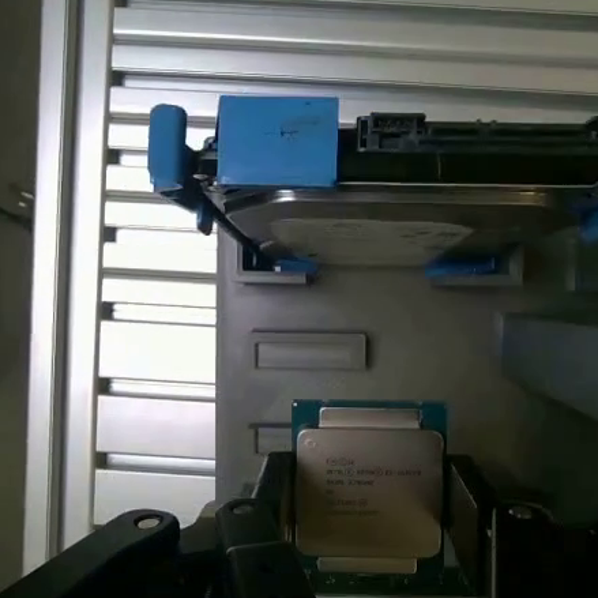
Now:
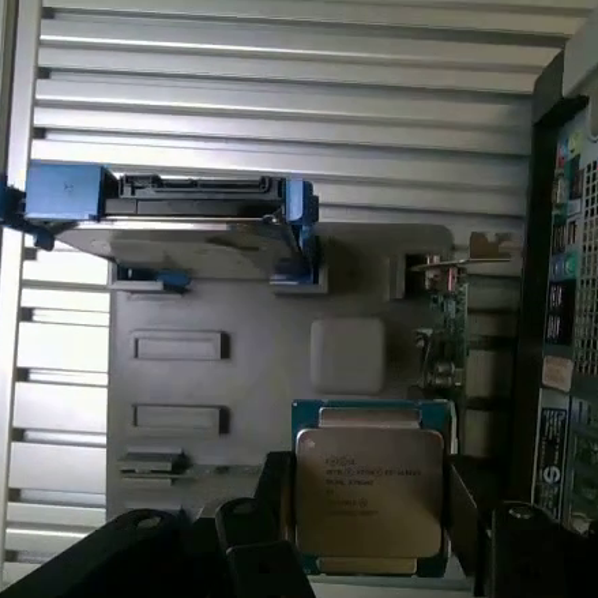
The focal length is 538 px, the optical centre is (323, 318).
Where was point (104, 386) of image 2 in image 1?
[209, 400]
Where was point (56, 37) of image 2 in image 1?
out of view
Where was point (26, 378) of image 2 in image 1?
[108, 389]
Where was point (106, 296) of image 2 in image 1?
[212, 287]
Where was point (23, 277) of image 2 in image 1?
[104, 263]
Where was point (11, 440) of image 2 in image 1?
[93, 466]
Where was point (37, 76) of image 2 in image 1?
[114, 4]
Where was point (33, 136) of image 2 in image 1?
[110, 83]
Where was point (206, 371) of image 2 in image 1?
[342, 382]
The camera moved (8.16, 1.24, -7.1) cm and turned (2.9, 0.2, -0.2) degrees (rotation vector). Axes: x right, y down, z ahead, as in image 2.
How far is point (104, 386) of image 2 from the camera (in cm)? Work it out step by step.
In image 1: (209, 400)
Lens distortion: small
Corrected for the turn = (209, 400) rotated by (-2.9, -0.2, 0.2) degrees = (206, 428)
Parallax in x = 206 − 104 = 102 px
Pixels from centre = 206 − 323 = -117 px
Depth = (focal length × move right − pixels from centre × move ahead) / parallax = (538 × 8.16 − (-117) × (-7.1)) / 102 = (4390.08 − 830.7) / 102 = 3559.38 / 102 = 34.9 cm
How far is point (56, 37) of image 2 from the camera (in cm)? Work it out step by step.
In image 1: out of view, so can't triangulate
Depth ≈ 35.2 cm
